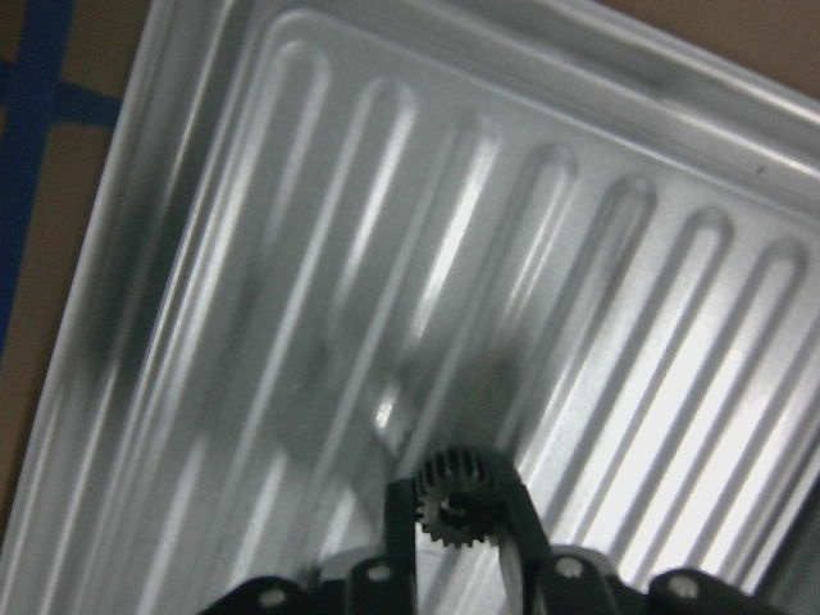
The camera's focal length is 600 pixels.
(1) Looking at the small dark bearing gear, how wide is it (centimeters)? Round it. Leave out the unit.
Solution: 2
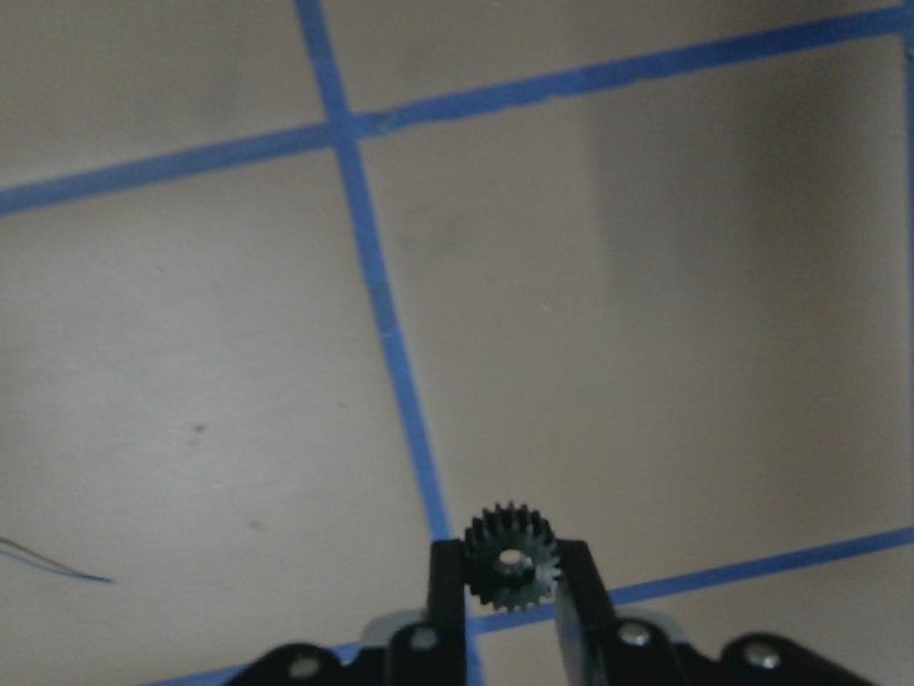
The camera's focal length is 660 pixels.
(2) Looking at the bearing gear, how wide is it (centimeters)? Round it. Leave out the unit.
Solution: 2
